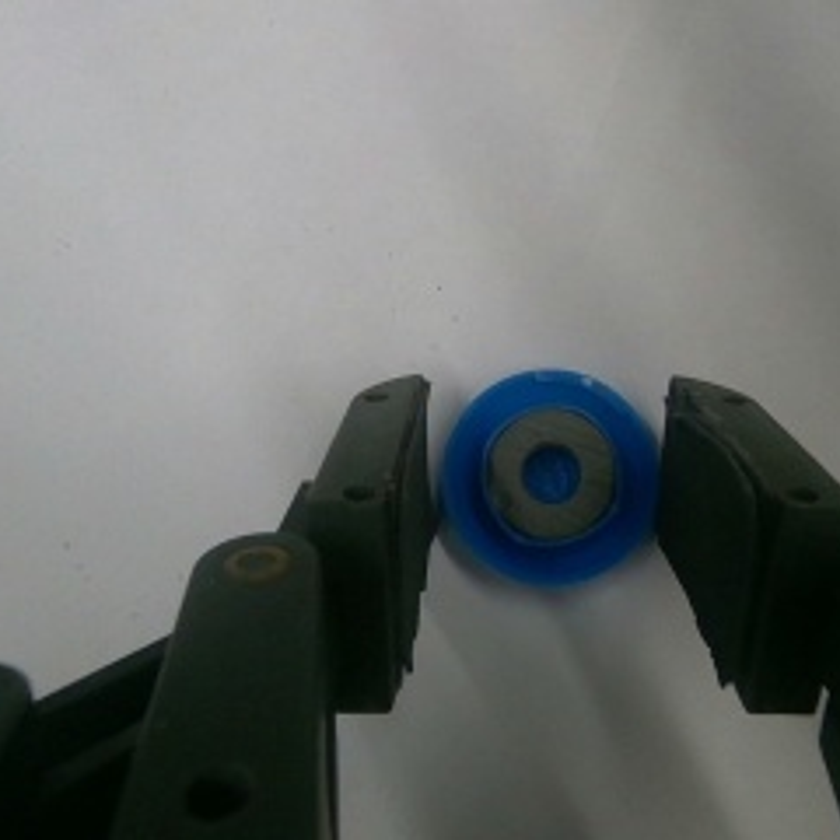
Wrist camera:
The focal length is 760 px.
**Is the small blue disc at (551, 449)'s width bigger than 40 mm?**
No

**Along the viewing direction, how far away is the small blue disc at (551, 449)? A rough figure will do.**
~93 mm

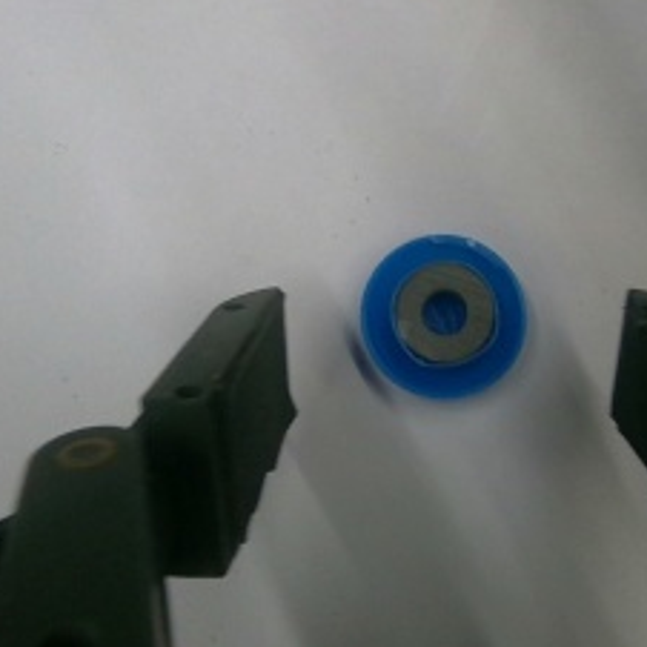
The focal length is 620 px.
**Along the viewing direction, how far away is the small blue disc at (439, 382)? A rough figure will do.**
~108 mm

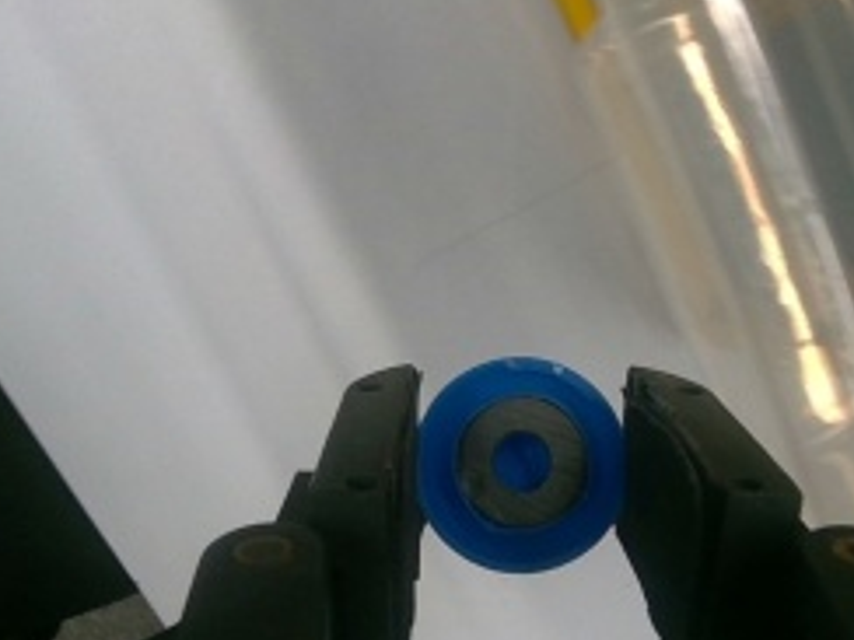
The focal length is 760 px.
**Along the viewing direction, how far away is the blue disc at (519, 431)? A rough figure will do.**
~90 mm

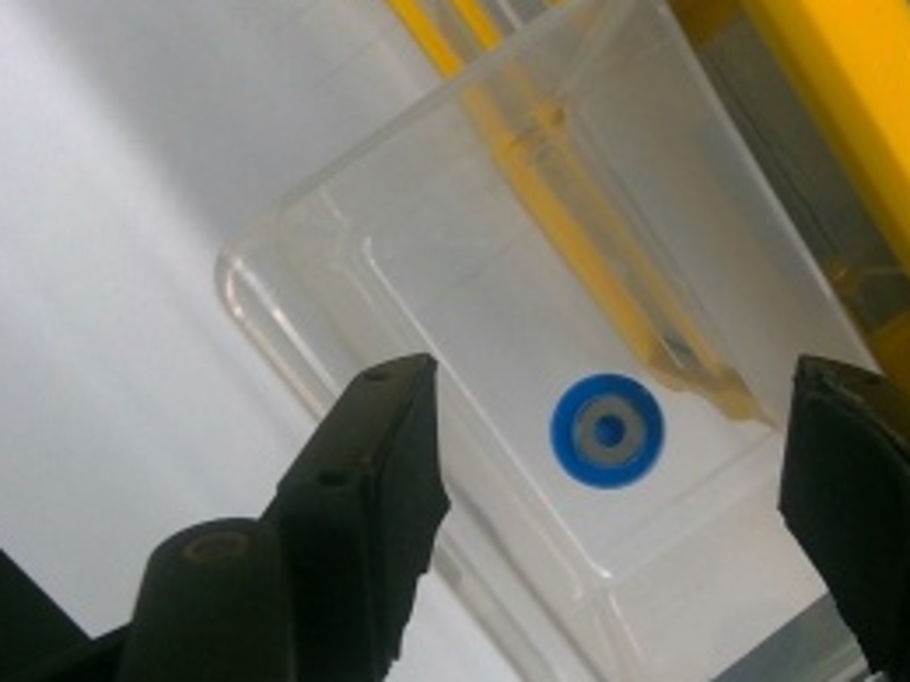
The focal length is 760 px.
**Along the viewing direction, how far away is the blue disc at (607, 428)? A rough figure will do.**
~199 mm

